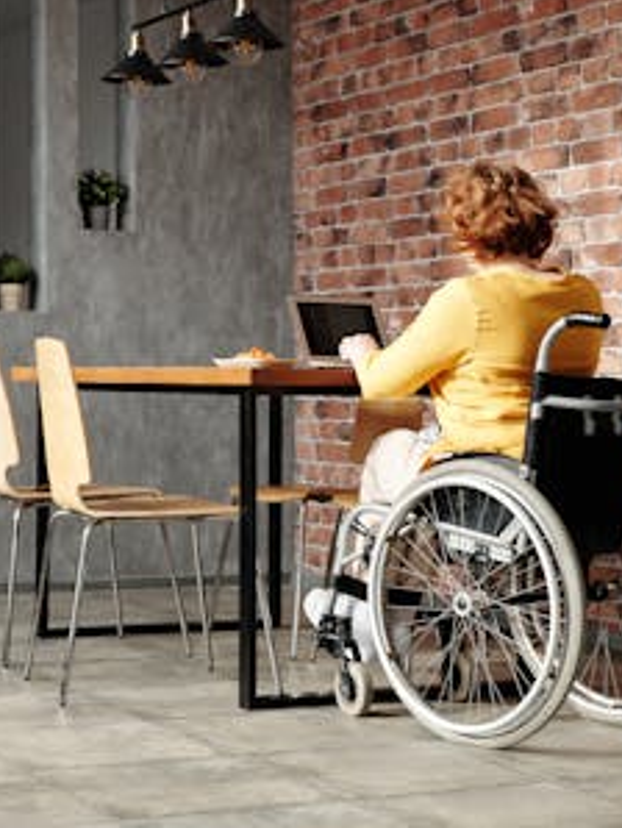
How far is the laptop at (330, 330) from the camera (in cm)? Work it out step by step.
Edges: (296, 328), (380, 328)
Physical span ~ 23.0 cm
Apparent span = 380 - 296 = 84 px
Focal length ~ 1790 px
Depth = focal length * physical span / apparent span = 1790 * 23.0 / 84 = 490.1 cm
